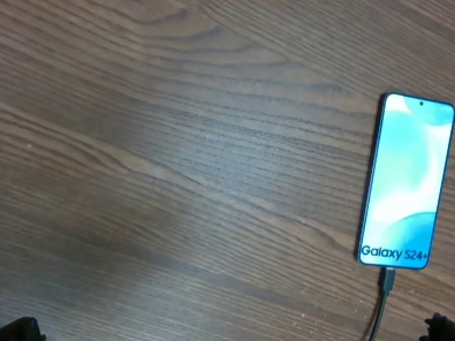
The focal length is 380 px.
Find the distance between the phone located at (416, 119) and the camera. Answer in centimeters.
33.7 cm
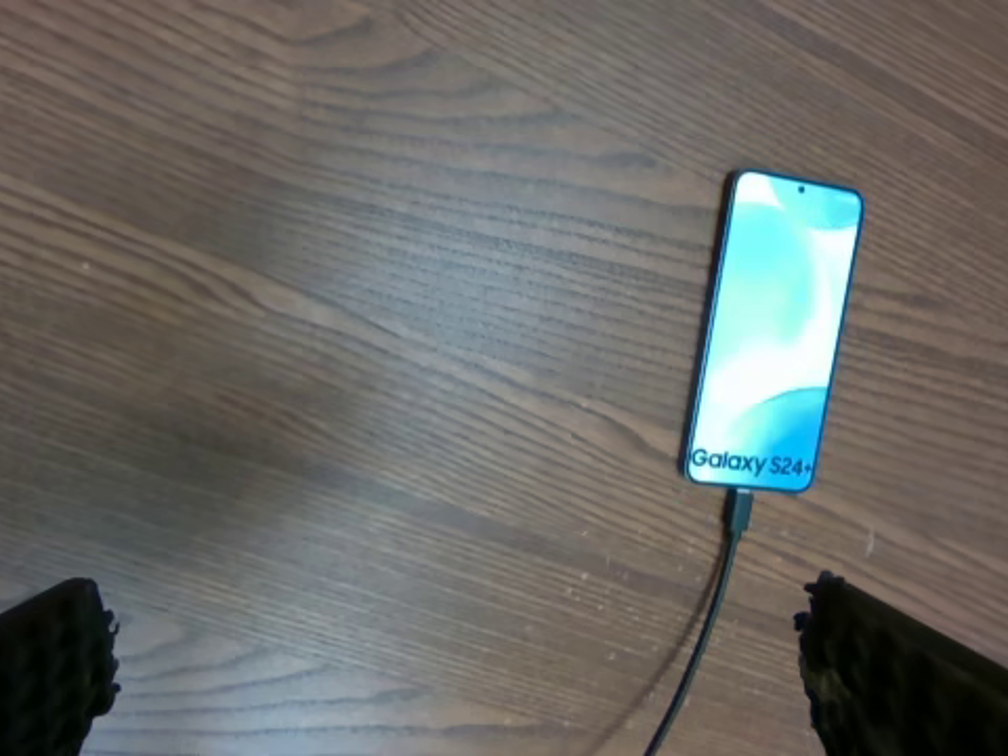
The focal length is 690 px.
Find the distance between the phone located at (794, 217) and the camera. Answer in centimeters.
33.6 cm
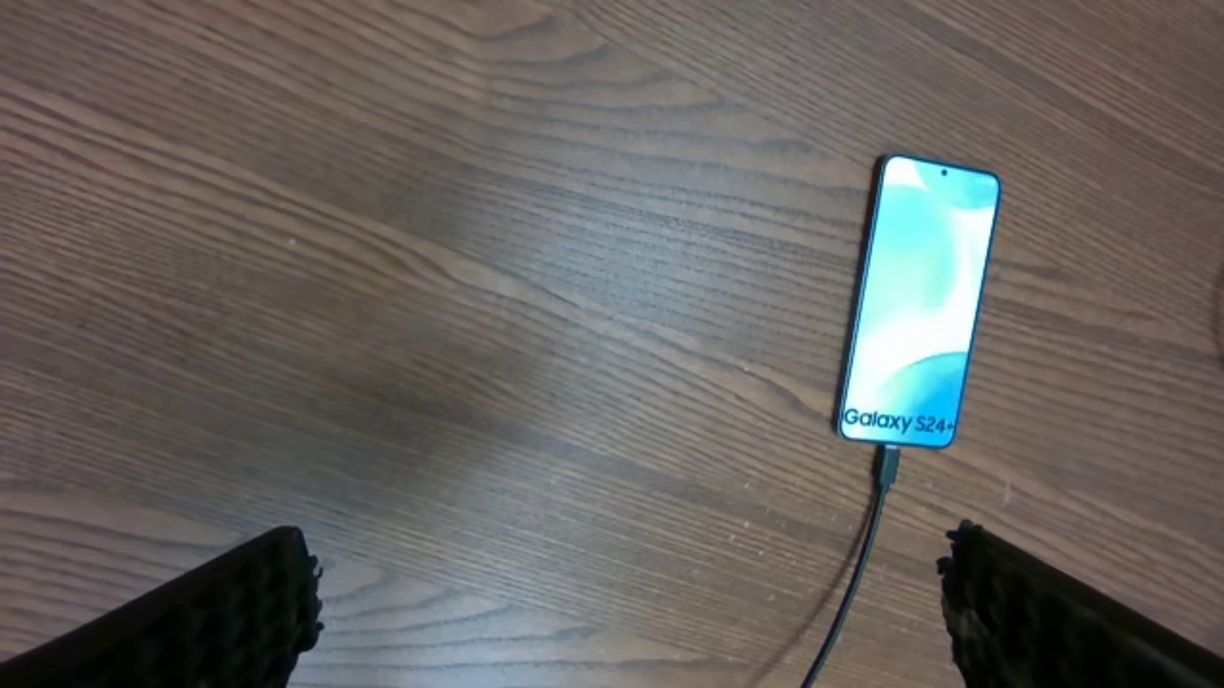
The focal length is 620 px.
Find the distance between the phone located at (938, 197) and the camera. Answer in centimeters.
33.6 cm
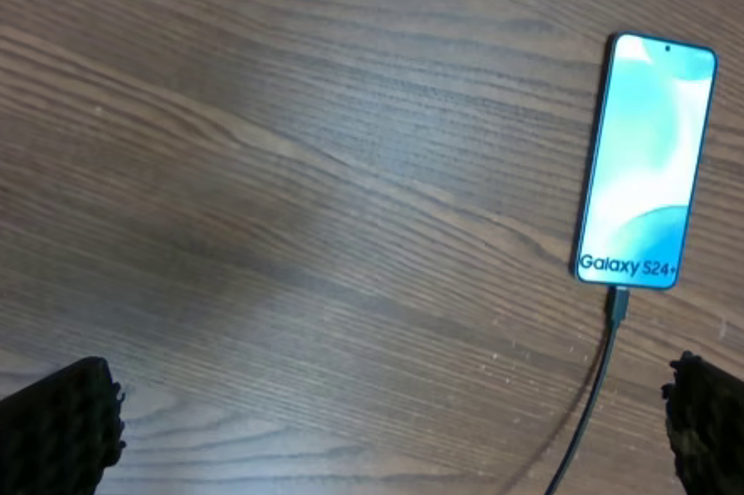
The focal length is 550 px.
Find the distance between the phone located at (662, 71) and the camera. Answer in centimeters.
33.7 cm
